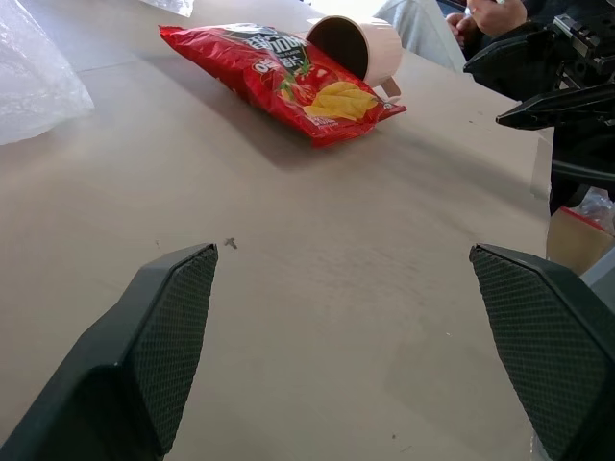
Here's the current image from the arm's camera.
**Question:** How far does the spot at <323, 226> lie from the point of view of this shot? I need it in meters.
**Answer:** 0.234 m.

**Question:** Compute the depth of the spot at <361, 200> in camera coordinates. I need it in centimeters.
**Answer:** 26.7 cm.

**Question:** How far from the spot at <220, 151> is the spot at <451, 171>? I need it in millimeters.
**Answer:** 212 mm.

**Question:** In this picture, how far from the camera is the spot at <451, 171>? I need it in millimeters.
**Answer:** 349 mm.

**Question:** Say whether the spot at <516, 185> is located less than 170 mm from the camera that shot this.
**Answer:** No.

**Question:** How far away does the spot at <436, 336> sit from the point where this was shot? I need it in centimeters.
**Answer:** 19.4 cm.

